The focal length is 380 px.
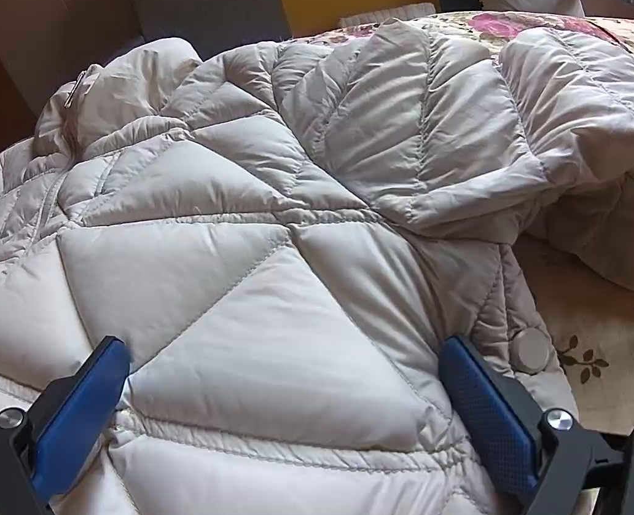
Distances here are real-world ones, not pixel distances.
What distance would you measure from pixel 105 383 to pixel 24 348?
49 mm

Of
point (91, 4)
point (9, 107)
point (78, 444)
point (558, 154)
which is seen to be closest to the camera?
point (78, 444)

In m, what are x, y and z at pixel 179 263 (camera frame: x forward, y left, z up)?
(0.122, 0.046, -0.002)

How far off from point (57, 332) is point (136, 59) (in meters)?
0.234

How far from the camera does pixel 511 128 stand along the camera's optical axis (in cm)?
11.5

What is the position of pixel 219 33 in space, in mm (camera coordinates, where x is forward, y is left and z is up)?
(808, 237, 562)

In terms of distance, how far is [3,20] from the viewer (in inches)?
34.09

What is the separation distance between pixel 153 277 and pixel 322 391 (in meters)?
0.069

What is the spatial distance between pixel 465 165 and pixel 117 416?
134 millimetres

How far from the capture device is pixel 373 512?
71 millimetres

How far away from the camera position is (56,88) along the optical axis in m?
1.148

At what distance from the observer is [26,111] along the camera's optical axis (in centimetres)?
115.4

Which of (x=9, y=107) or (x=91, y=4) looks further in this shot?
(x=9, y=107)

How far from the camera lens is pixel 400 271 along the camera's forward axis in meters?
0.112

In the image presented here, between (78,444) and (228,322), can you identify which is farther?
(228,322)

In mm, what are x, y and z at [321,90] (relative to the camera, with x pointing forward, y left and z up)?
(167, -3, 79)

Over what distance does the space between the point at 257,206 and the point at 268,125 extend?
0.054m

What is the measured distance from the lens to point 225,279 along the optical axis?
11.8cm

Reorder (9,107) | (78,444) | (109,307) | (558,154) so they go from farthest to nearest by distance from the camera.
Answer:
(9,107) → (109,307) → (558,154) → (78,444)

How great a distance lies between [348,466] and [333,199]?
8.5 cm

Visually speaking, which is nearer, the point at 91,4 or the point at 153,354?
the point at 153,354

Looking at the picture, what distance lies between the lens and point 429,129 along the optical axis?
132 mm

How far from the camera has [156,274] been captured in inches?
4.72
